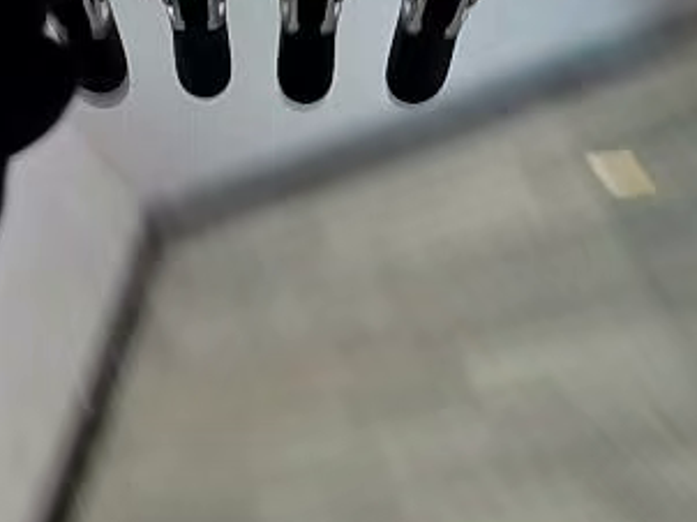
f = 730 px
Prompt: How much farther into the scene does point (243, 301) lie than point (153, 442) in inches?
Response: 6 inches.

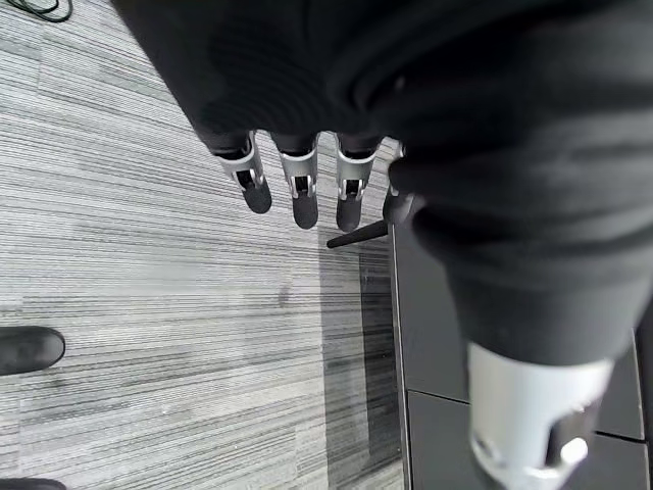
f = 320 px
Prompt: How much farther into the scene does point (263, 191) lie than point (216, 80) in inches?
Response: 4 inches.

